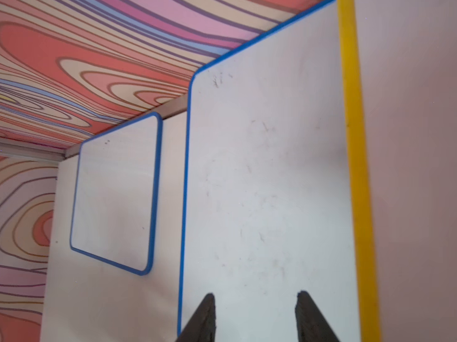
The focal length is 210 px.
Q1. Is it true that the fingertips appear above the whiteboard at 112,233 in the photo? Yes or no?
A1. no

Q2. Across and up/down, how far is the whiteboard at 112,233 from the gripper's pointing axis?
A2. left by 0.246 metres and down by 0.138 metres

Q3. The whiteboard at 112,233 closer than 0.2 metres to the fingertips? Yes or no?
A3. no

